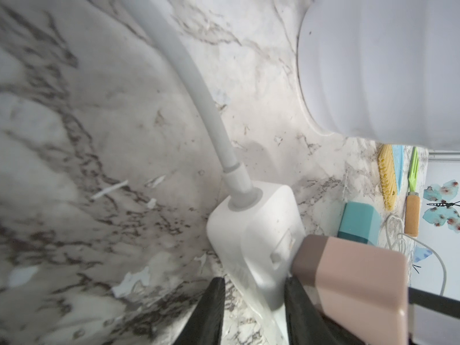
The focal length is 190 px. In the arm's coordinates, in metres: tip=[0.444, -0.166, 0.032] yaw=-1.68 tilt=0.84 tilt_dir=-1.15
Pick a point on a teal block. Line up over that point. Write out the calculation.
Teal block: at (360, 225)
Going straight down, the gripper lands at: (252, 285)
Gap right in the image: about 0.137 m
Gap up in the image: about -0.002 m
Image right, in the arm's axes = (cos(yaw), sin(yaw)) = (cos(-1.68), sin(-1.68)) = (-0.109, -0.994)
Image up, in the arm's axes = (-sin(yaw), cos(yaw)) = (0.994, -0.109)
Move = gap right * image right + gap up * image up = 0.137 * (-0.109, -0.994) + (-0.002) * (0.994, -0.109) = (-0.017, -0.136) m
Goal = tip + move = (0.444, -0.166) + (-0.017, -0.136) = (0.427, -0.302) m
Distance to move = sqrt((-0.017)^2 + (-0.136)^2) = 0.137 m
Lined up before moving (within 0.02 m)? 0.137 >= 0.02, so no
